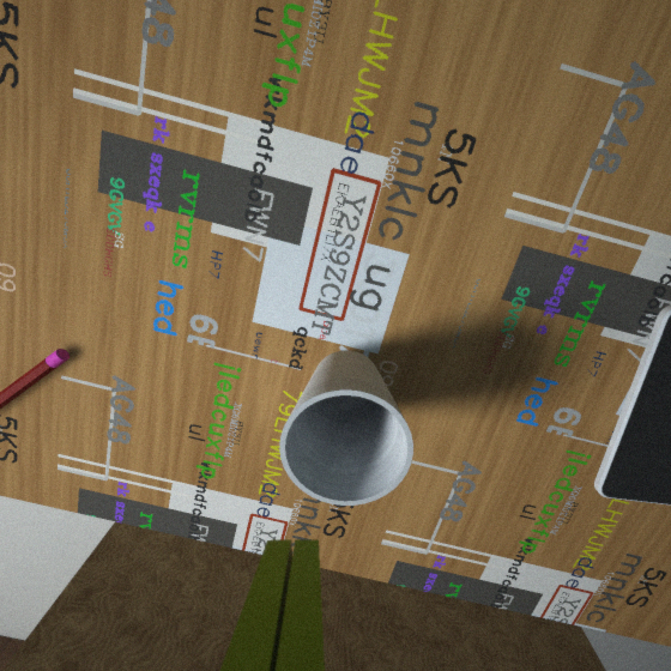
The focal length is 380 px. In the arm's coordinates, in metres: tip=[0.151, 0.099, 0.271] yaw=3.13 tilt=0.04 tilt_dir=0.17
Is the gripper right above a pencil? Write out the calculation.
Pencil: pixel (32, 376)
Spot straight below the gripper: (328, 336)
Error right in the image ≈ -0.218 m
Error up in the image ≈ -0.030 m
Image right, in the arm's axes = (cos(yaw), sin(yaw)) = (cos(3.13), sin(3.13)) = (-1.000, 0.012)
Image up, in the arm's axes = (-sin(yaw), cos(yaw)) = (-0.012, -1.000)
Move = error right × image right + error up × image up = -0.218 × (-1.000, 0.012) + (-0.030) × (-0.012, -1.000) = (0.218, 0.027) m
Goal = tip + move = (0.151, 0.099) + (0.218, 0.027) = (0.369, 0.126) m
Length of the move = √(0.218² + 0.027²) = 0.220 m
Lined up (within 0.02 m)? 0.220 ≥ 0.02, so no
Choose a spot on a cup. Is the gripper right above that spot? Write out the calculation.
Cup: pixel (346, 434)
Spot straight below the gripper: (328, 336)
Error right in the image ≈ 0.015 m
Error up in the image ≈ -0.060 m
Image right, in the arm's axes = (cos(yaw), sin(yaw)) = (cos(3.13), sin(3.13)) = (-1.000, 0.012)
Image up, in the arm's axes = (-sin(yaw), cos(yaw)) = (-0.012, -1.000)
Move = error right × image right + error up × image up = 0.015 × (-1.000, 0.012) + (-0.060) × (-0.012, -1.000) = (-0.014, 0.060) m
Goal = tip + move = (0.151, 0.099) + (-0.014, 0.060) = (0.137, 0.159) m
Length of the move = √((-0.014)² + 0.060²) = 0.062 m
Lined up (within 0.02 m)? 0.062 ≥ 0.02, so no
